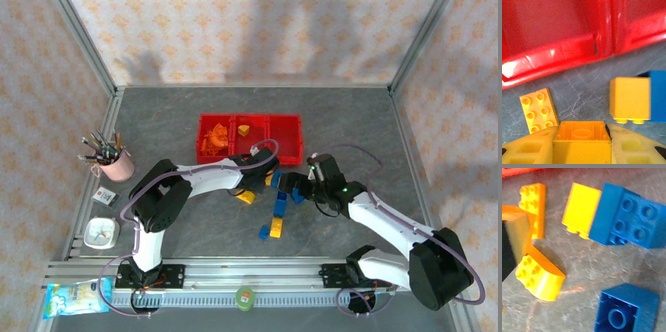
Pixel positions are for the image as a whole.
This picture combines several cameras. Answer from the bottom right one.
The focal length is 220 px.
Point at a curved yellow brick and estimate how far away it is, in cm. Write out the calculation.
Pixel: (540, 273)
Edge pixels: (527, 289), (551, 262)
Span in the image = √((551 − 527)² + (289 − 262)²) = 36 px
Actual span ≈ 3.6 cm
Depth = focal length × actual span ÷ span in the image = 220 × 3.6 ÷ 36 = 22.0 cm
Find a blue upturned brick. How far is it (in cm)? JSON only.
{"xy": [624, 318], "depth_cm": 14.9}
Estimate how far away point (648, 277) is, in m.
0.185
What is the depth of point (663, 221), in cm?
15.4
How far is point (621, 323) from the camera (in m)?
0.155
